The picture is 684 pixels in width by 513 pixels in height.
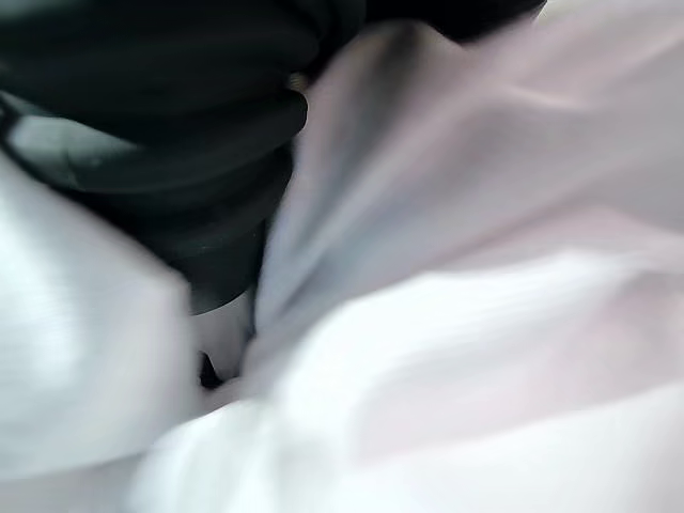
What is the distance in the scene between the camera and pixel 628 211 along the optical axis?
7.1 cm

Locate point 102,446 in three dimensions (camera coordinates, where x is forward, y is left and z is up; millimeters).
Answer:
(68, 45, -35)

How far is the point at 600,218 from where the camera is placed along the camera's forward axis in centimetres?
7.2

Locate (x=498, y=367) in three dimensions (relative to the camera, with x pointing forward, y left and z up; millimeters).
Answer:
(64, -32, -18)

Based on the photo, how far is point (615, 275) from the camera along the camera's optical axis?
0.065 m

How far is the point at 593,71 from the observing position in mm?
69

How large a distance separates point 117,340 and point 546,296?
8.0 cm

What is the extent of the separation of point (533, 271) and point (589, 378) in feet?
0.071

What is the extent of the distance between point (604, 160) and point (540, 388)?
0.050m

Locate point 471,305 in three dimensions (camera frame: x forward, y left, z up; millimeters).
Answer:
(65, -28, -6)

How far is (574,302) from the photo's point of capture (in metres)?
0.065

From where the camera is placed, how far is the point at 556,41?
68mm

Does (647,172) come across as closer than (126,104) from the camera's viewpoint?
No

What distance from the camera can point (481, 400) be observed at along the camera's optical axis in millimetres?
64

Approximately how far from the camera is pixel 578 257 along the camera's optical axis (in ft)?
0.216

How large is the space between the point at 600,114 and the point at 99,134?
93 millimetres

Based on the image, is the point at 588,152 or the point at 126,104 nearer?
the point at 126,104

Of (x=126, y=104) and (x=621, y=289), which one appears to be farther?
(x=621, y=289)

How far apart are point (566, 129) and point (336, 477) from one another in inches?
3.31

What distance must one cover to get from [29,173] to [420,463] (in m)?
0.099

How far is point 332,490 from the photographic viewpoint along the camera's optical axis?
60 millimetres
